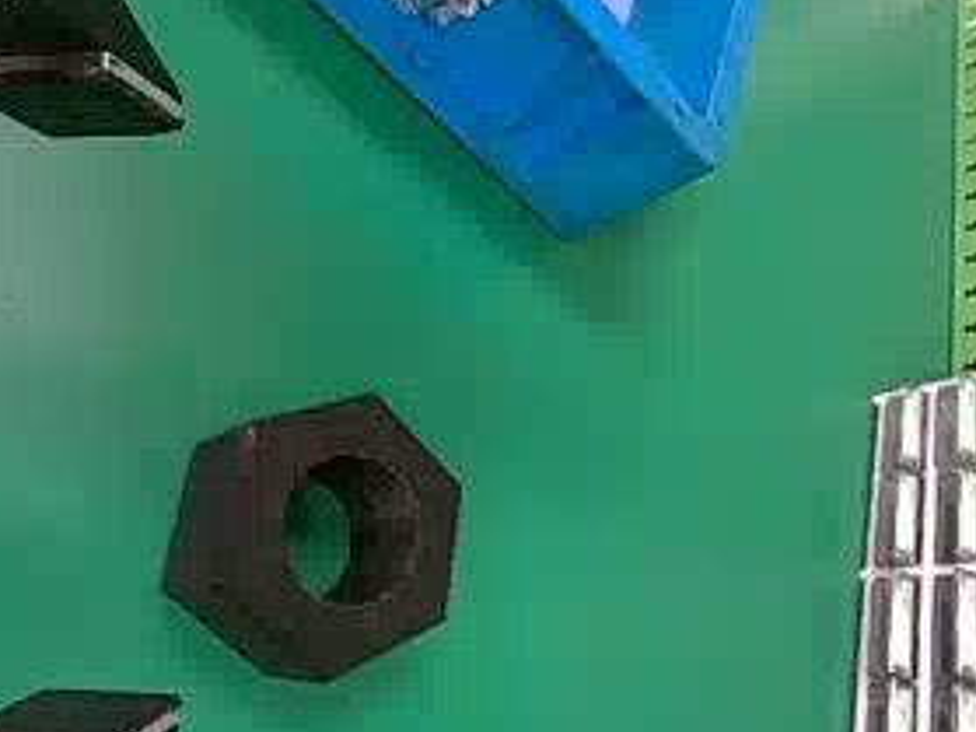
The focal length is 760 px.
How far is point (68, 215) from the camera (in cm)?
25.4
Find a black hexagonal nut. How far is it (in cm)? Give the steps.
Location: (341, 446)
Opposite edges: (297, 679), (326, 407)
Size in pixels = sqrt((326 - 297)**2 + (679 - 407)**2) = 274 px
Actual size ~ 8.8 cm
Distance from the camera = focal length * actual size / size in pixels = 760 * 8.8 / 274 = 24.4 cm
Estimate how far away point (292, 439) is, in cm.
24.1
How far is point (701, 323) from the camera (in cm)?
50.0
